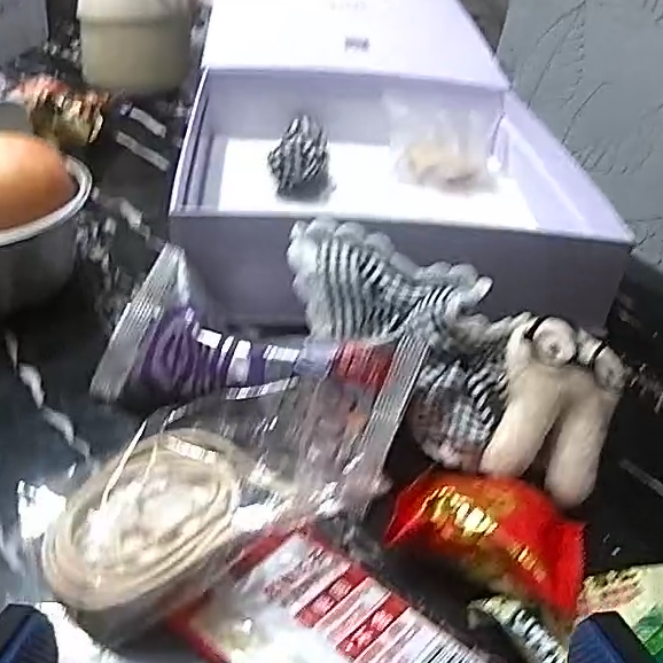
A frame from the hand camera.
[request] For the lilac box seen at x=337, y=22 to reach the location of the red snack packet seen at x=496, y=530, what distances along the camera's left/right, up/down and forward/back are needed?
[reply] right: 1.4 inches, down: 13.8 inches, back: 11.2 inches
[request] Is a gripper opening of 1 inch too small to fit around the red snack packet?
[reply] yep
